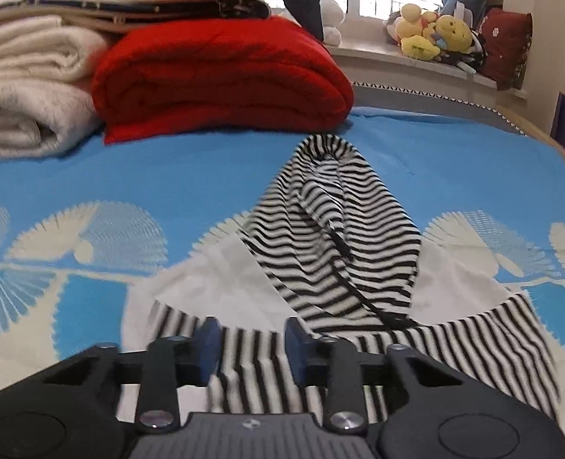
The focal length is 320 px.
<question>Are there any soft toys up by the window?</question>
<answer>Yes, there are some soft toys on the ledge by the window.</answer>
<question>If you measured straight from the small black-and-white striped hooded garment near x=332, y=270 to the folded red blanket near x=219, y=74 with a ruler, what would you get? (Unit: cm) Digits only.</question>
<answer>46.0</answer>
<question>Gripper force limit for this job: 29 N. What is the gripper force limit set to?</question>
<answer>29 N.</answer>
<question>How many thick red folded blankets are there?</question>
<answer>Just one.</answer>
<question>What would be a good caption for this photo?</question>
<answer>A striped hooded garment is spread out on a bed in front of a robot gripper, with folded bedding behind it.</answer>
